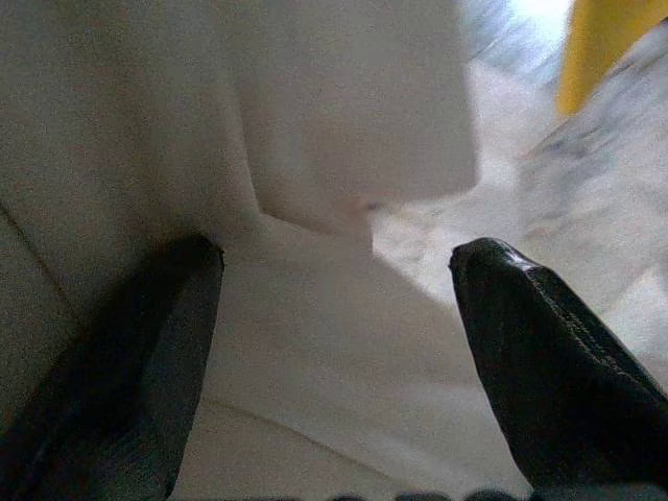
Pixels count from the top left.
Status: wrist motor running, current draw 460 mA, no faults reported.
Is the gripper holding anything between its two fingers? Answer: Nothing clearly gripped.
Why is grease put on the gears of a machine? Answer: Grease reduces friction and wear where the gear teeth rub together.
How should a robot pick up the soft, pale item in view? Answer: Pinch a fold or edge gently and lift slowly so it doesn't snag or slip.
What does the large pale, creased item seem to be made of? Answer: It seems to be made of fabric.
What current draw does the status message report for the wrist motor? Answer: The wrist motor is drawing 460 mA.
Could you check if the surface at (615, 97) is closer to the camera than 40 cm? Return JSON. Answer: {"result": false}
